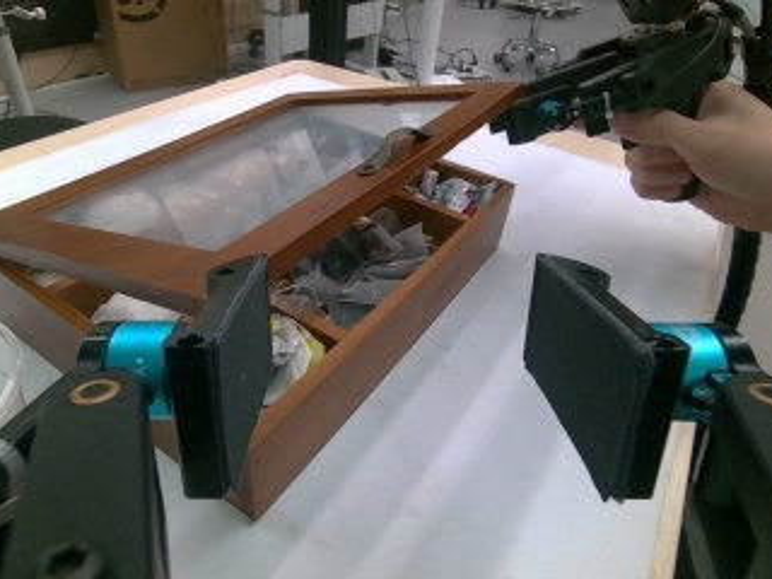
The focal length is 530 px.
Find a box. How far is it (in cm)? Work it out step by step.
Location: (165, 34)
Edges: (102, 45), (225, 45)
Size in the image = 225 - 102 = 123 px
True size ≈ 57.0 cm
Depth = focal length × true size / size in the image = 530 × 57.0 / 123 = 245.6 cm
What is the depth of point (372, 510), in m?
0.220
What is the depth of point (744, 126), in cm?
30.1
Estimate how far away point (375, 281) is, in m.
0.276
